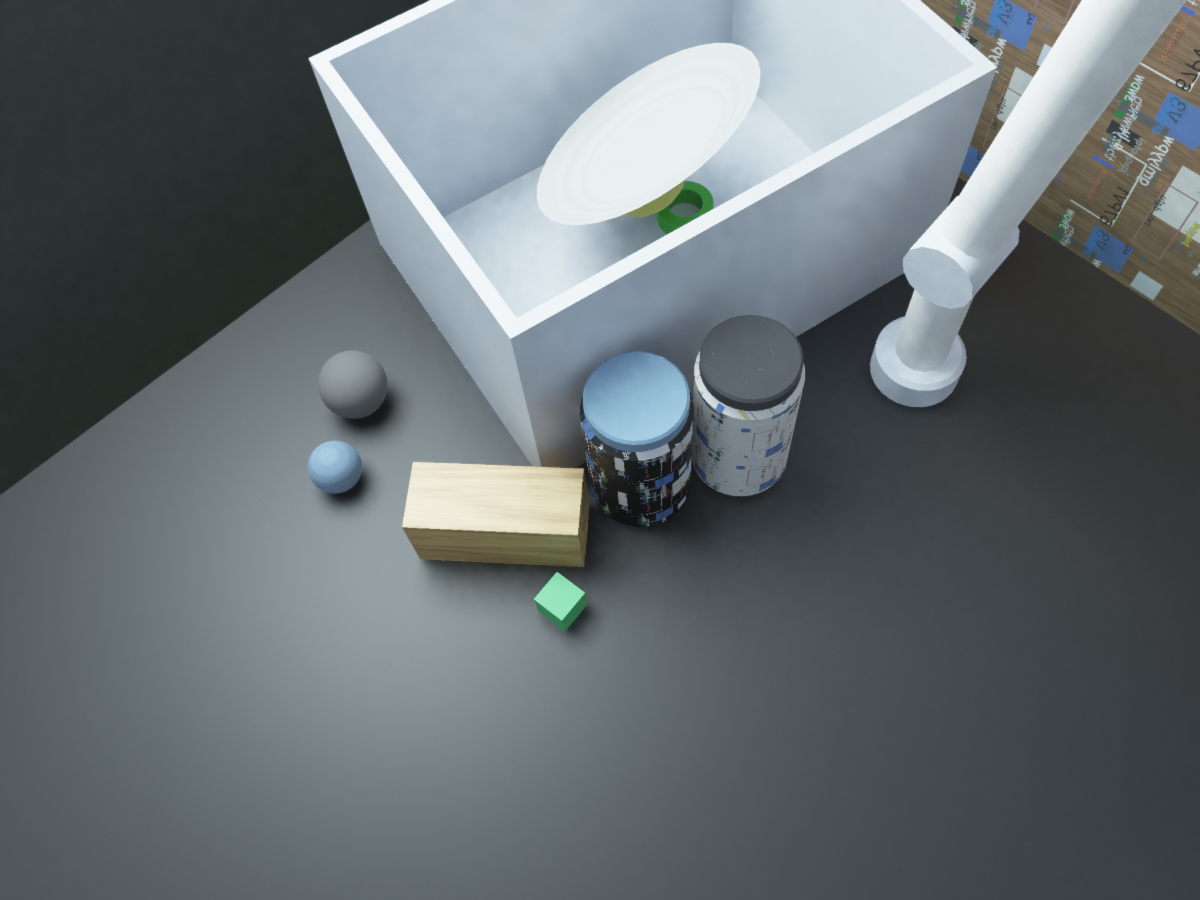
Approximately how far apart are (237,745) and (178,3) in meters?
0.700

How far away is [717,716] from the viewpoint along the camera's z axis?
0.781 m

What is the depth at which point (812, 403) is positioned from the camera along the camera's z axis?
2.932 ft

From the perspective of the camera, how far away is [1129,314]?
0.915 m

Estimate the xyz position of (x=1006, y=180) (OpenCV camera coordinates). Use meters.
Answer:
(0.247, -0.163, 0.651)

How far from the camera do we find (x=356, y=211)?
139.5 cm

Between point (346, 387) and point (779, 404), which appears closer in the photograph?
point (779, 404)

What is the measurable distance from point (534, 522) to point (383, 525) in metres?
0.149

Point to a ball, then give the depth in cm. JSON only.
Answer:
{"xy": [352, 384], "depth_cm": 86.6}

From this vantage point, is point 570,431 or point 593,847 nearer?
point 593,847

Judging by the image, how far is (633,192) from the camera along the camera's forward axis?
830 millimetres

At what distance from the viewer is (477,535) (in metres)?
0.796

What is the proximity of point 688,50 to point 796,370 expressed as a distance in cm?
32.4

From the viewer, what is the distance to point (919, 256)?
2.434ft

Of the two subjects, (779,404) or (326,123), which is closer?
(779,404)

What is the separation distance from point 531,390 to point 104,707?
1.342 feet

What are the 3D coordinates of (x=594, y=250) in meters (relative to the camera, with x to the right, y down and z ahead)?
(-0.005, -0.181, 0.974)

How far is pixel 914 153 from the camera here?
78.8 centimetres
